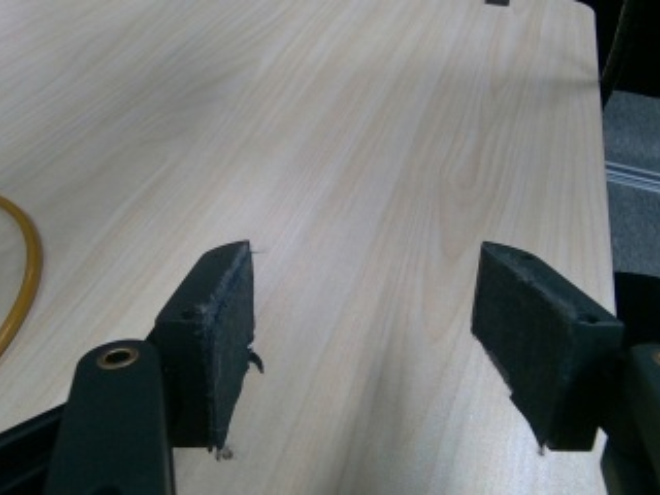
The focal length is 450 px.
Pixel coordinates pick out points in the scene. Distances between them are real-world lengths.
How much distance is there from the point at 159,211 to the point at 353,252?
9.9 cm

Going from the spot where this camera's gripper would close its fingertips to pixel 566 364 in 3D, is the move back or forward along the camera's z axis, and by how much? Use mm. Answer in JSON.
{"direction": "back", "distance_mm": 42}

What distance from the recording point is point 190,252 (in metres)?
0.204

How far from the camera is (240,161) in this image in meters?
0.249

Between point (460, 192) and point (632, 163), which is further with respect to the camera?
point (632, 163)

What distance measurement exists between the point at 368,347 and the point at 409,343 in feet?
0.054

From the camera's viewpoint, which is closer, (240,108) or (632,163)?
(240,108)

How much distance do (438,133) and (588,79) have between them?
5.37 inches

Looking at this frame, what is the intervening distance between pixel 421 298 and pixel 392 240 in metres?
0.034

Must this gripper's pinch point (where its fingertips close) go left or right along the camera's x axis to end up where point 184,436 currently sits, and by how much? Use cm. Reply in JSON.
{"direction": "left", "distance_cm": 3.3}

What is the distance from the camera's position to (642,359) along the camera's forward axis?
66mm

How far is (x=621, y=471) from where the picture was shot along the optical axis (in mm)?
66

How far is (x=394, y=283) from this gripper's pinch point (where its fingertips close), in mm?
84

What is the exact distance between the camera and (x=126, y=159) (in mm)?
250

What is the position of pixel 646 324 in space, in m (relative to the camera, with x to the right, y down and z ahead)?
(0.210, 0.051, 0.297)

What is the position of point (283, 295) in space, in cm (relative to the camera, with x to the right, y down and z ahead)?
(-2.0, 2.0, 19.0)

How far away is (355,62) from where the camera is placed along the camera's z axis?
328mm

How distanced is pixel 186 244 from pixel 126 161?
77mm

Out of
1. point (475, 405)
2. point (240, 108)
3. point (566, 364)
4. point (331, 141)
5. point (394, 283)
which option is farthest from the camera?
point (240, 108)

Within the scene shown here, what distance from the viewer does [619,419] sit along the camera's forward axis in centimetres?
6.9

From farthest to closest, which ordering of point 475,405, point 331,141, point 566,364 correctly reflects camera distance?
point 331,141, point 475,405, point 566,364

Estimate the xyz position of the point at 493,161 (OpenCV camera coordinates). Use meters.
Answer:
(0.092, -0.048, 0.252)

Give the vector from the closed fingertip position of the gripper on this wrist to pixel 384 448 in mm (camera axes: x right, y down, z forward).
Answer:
(10, 59, 35)

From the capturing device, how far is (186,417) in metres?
0.074

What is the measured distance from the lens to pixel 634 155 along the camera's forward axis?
135.4 centimetres

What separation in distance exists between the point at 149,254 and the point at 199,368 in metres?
0.146

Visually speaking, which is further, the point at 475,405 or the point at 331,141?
the point at 331,141
